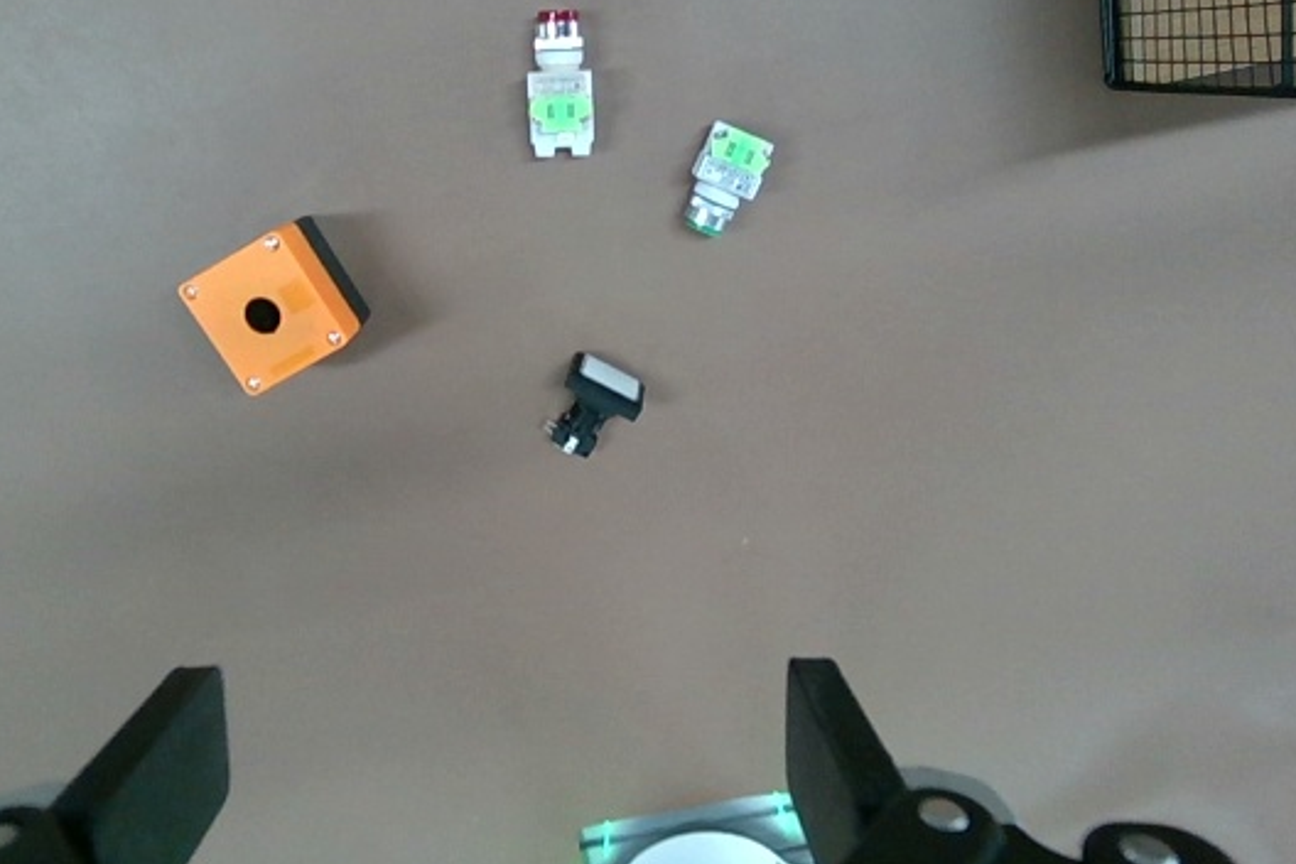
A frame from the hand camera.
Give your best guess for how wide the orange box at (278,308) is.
About 8.8 centimetres, judging by the image.
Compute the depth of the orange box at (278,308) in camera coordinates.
54.5 centimetres, roughly.
